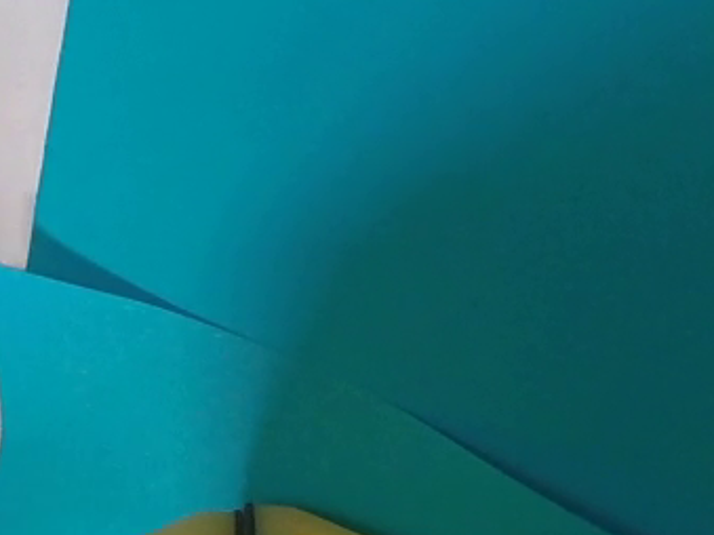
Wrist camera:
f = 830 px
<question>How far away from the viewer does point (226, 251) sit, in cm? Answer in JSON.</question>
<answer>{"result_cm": 8.9}</answer>
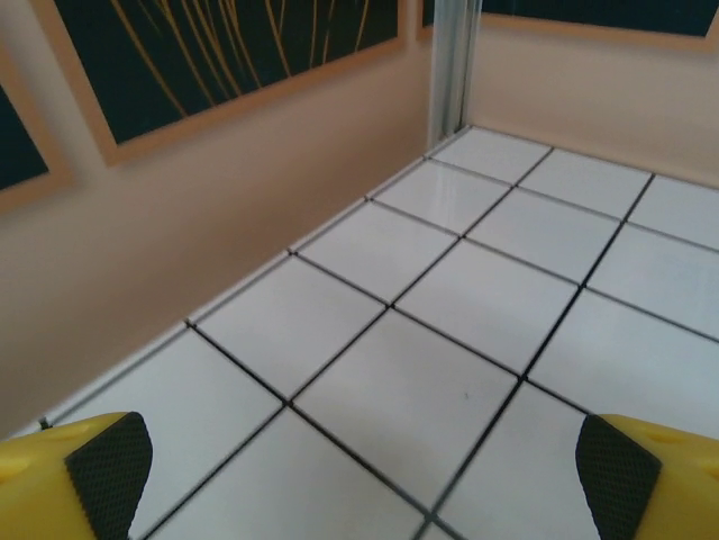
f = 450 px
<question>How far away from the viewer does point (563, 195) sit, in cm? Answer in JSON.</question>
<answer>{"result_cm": 41.4}</answer>
